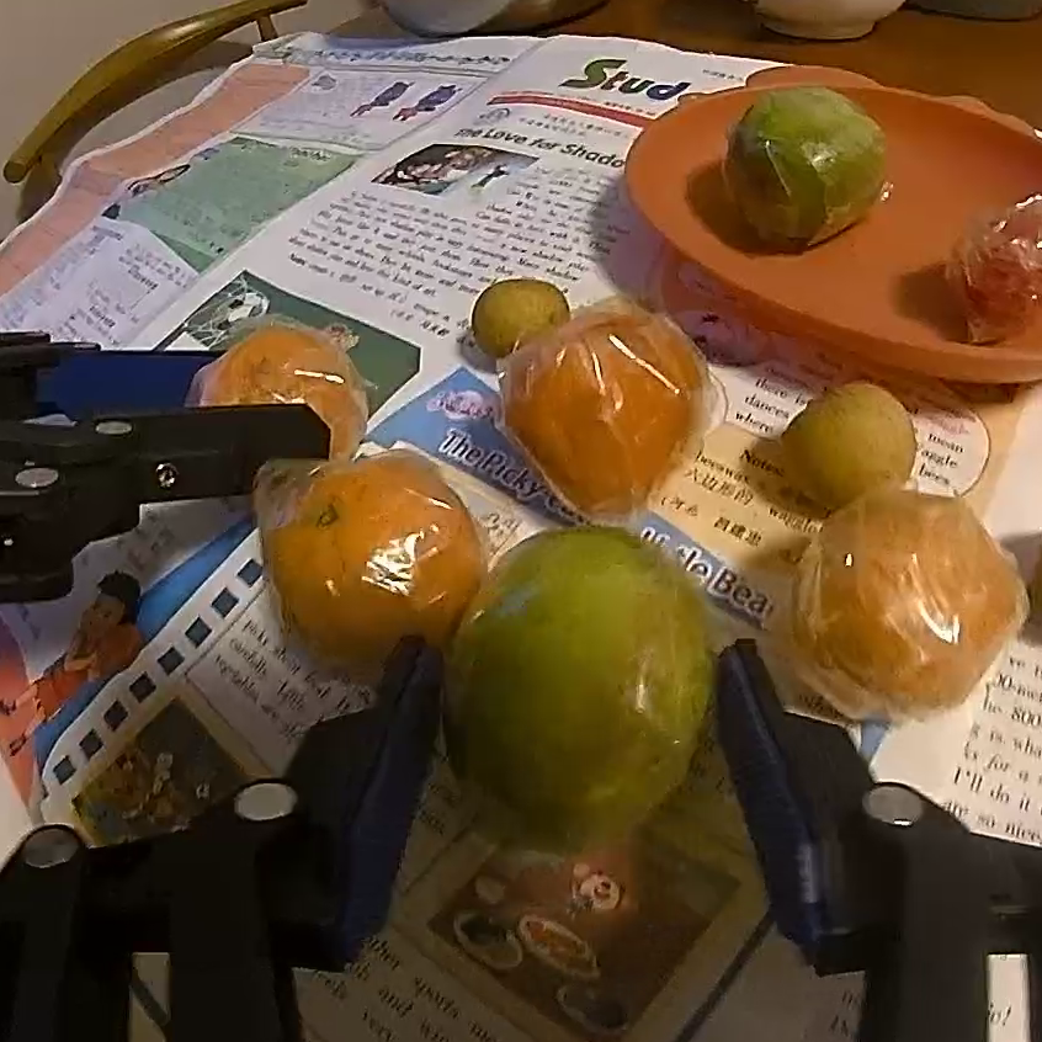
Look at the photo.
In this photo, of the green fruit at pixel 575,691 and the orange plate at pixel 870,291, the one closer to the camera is the green fruit.
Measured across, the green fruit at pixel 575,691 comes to 3.8 centimetres.
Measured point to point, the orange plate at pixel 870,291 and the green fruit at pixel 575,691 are 14.4 centimetres apart.
